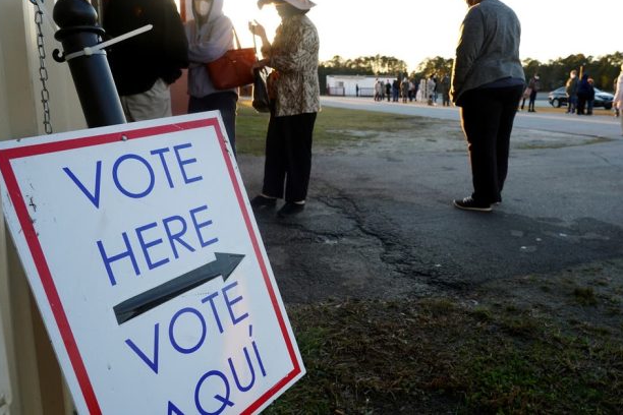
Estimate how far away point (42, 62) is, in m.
1.240
